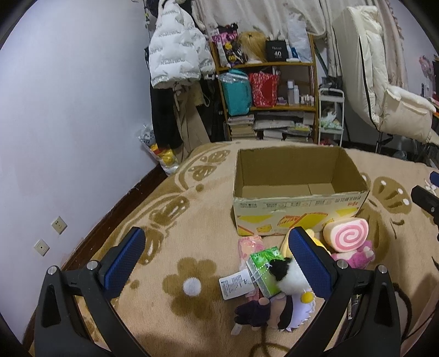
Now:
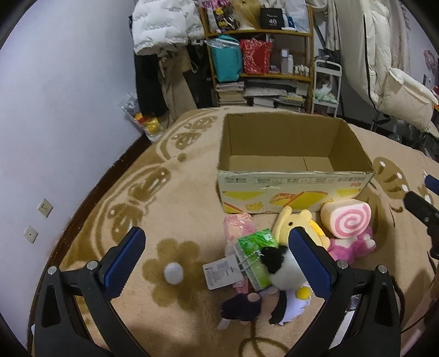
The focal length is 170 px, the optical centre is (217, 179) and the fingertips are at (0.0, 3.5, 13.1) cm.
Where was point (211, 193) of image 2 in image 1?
[227, 219]
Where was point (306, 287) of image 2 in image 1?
[310, 292]
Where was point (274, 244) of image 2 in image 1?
[281, 258]
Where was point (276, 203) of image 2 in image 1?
[283, 225]
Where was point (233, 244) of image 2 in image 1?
[246, 260]
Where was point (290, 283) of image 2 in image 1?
[296, 288]
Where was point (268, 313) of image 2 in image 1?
[277, 317]
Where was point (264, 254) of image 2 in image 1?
[272, 265]
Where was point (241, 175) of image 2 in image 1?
[252, 201]
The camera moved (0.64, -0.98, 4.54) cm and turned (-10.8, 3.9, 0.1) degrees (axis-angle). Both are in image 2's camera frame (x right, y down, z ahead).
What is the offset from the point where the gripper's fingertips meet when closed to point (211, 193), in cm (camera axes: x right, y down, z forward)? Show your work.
Same point in image 1: (227, 219)
Lens distortion: small
Without the rotation = (227, 219) rotated by (10.8, -3.9, -0.1) degrees = (215, 186)
Shift in y = 186 - 193 = -7 px, too small to triangulate
Depth ≈ 32.2 cm
Right of the camera = (x - centre x) * depth / focal length = (211 - 217) * 32.2 / 170 = -1.1 cm
Down from the camera = (y - centre y) * depth / focal length = (193 - 179) * 32.2 / 170 = 2.7 cm
From the fingertips = (right, down, depth) - fingertips = (-1.1, 2.7, 32.2) - (0.0, 3.5, 13.1) = (-1.1, -0.8, 19.1) cm
Between the fingers? no
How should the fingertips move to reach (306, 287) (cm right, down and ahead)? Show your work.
Same point in image 1: (310, 292)
Lens distortion: too large to triangulate
Depth ≈ 13.7 cm
Right of the camera ≈ 9.7 cm
Down from the camera ≈ 11.8 cm
From the fingertips = (right, down, depth) - fingertips = (9.7, 11.8, 13.7) - (0.0, 3.5, 13.1) = (9.7, 8.3, 0.6) cm
Between the fingers? no
